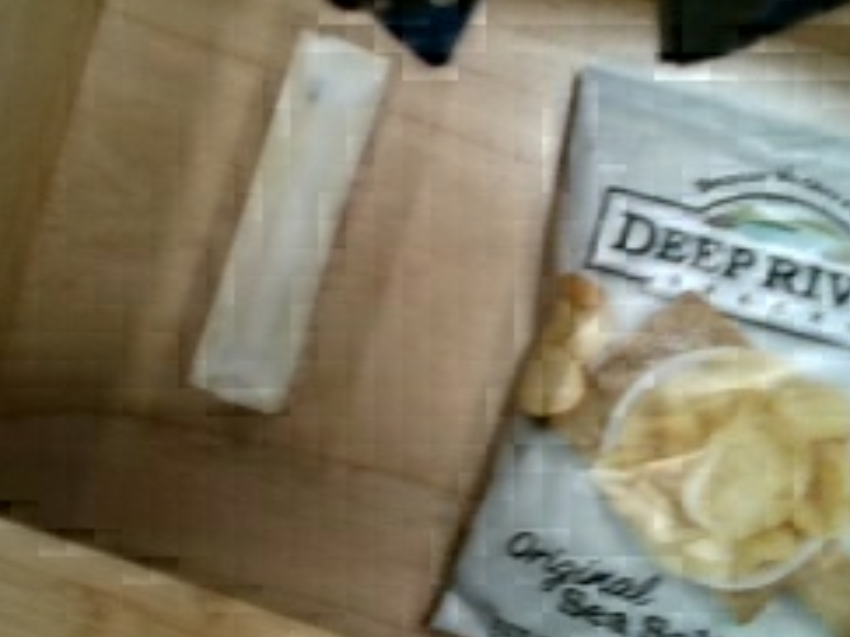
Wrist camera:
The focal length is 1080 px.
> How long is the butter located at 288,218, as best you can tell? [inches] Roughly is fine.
Roughly 5in.
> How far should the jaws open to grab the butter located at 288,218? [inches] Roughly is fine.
I'd estimate 1in.
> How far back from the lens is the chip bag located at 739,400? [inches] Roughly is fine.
I'd say 12in.
